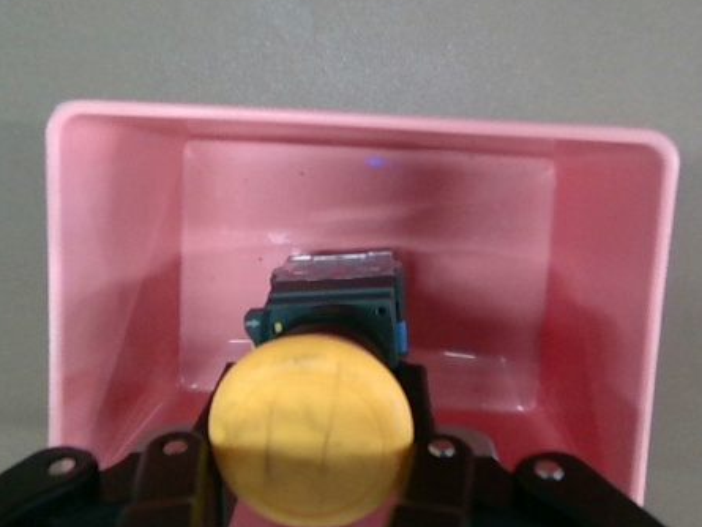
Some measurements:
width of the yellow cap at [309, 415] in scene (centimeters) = 3.7
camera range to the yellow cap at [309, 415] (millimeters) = 109
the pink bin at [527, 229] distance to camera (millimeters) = 207
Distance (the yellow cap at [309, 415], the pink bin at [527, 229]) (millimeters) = 119
